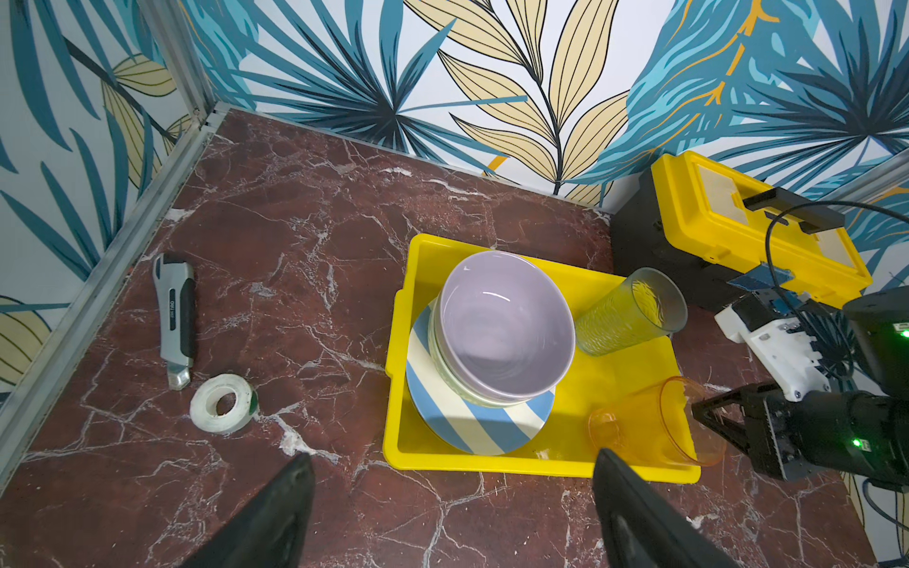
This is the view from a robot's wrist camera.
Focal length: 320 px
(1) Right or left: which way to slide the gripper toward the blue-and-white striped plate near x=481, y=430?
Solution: Right.
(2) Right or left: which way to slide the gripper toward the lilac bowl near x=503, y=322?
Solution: Right.
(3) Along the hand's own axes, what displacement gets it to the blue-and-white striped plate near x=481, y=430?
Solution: 3.5 cm right, then 22.8 cm down, then 20.3 cm forward.
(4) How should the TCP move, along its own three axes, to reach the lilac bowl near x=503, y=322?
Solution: 6.4 cm right, then 12.9 cm down, then 26.8 cm forward.
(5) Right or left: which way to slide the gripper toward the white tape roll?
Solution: Left.
